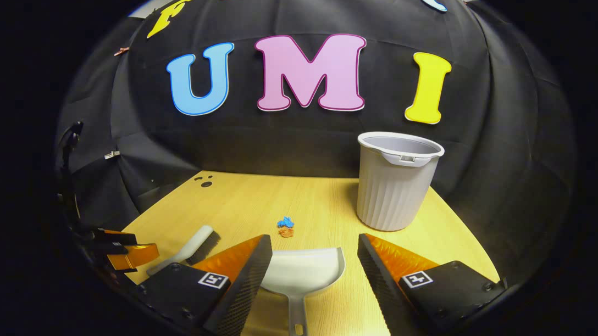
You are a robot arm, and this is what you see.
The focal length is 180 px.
The z-distance from the camera to the garbage bin at pixel (x=396, y=188) is 34.2 centimeters.
Between the spot at pixel (x=366, y=63) and the dustpan at pixel (x=302, y=274), the nearer to the camera turns out to be the dustpan at pixel (x=302, y=274).
The camera depth at the spot at pixel (x=276, y=236) is 42.8 centimeters.
The spot at pixel (x=401, y=255) has a depth from the camera of 9.2 centimeters.
The depth of the spot at pixel (x=327, y=278) is 29.1 centimeters.
